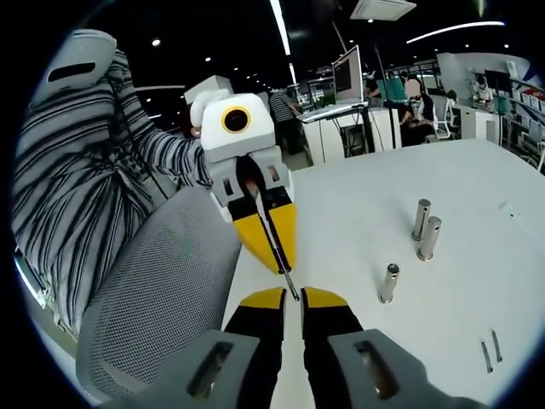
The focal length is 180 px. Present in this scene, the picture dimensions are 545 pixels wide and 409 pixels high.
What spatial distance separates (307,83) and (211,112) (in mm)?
4893

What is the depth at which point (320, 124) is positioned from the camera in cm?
189.2

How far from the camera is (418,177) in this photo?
1.197 ft

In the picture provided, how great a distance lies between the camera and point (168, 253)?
246 millimetres

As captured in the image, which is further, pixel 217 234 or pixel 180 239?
pixel 217 234

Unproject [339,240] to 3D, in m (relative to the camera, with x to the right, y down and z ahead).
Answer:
(0.094, 0.054, 0.291)

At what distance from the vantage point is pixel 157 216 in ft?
0.871

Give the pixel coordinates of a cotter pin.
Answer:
(289, 285)

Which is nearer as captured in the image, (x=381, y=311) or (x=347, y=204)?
(x=381, y=311)

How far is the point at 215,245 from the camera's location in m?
0.330

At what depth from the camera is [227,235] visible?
364 mm

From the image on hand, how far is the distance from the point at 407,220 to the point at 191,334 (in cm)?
40.5

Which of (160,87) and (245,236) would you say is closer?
(245,236)

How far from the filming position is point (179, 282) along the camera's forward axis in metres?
0.233

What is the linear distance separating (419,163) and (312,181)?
34.8 cm

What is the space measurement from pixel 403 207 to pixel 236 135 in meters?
0.322

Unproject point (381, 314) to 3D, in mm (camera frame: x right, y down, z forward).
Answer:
(115, 125, 162)

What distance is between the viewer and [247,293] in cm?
25.1
